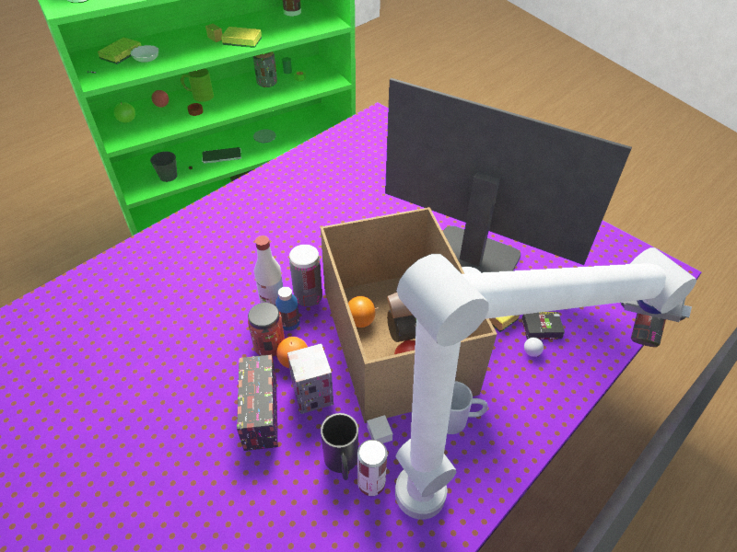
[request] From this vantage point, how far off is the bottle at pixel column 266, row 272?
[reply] Roughly 1.30 metres
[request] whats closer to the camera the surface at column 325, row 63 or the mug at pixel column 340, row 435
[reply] The mug at pixel column 340, row 435
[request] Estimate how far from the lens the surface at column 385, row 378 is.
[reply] Roughly 1.12 metres
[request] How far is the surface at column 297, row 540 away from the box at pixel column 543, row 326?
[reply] Roughly 0.72 metres
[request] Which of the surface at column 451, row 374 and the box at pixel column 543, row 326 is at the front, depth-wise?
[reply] The surface at column 451, row 374
